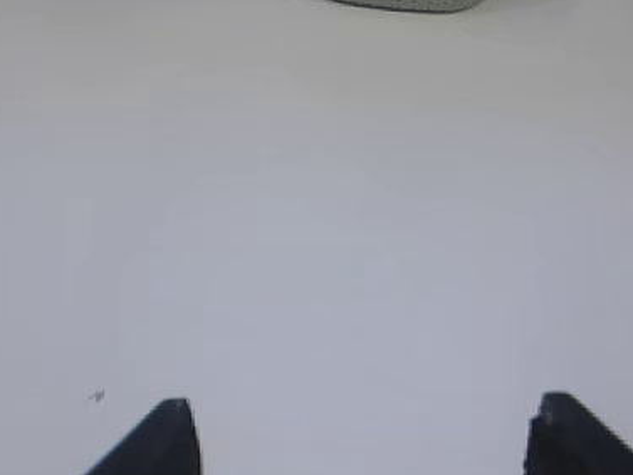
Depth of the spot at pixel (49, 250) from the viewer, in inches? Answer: 16.6
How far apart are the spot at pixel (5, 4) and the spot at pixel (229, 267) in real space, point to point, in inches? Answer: 10.6
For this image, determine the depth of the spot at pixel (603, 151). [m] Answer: 0.454
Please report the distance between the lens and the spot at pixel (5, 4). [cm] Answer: 55.3
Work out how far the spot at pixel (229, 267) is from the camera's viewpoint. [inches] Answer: 16.2
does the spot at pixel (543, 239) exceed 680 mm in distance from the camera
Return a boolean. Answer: false
